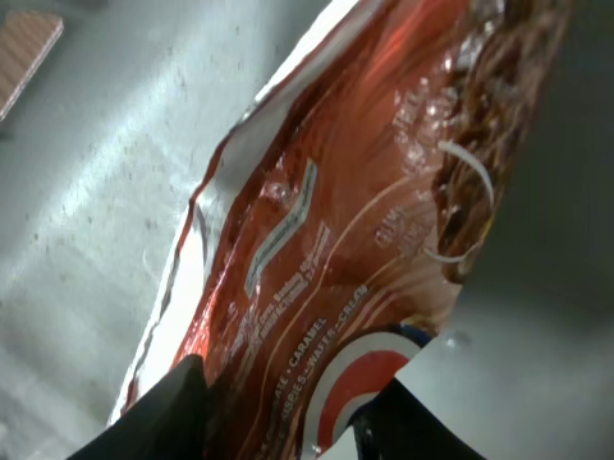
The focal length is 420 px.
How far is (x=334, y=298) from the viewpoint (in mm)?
68

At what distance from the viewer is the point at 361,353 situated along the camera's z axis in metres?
0.067

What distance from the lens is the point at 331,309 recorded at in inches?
2.67

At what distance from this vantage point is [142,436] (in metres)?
0.060

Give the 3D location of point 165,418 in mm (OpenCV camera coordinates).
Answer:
(-24, 32, 68)

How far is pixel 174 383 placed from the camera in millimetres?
76

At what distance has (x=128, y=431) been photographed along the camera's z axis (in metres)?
0.060

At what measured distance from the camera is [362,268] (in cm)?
6.8

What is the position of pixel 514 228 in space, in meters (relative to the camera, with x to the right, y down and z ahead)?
(0.055, 0.000, 0.115)

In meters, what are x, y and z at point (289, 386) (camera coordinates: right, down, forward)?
(-0.003, 0.026, 0.069)

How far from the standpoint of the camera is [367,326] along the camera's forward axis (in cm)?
6.7

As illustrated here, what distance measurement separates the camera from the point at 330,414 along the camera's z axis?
0.068m
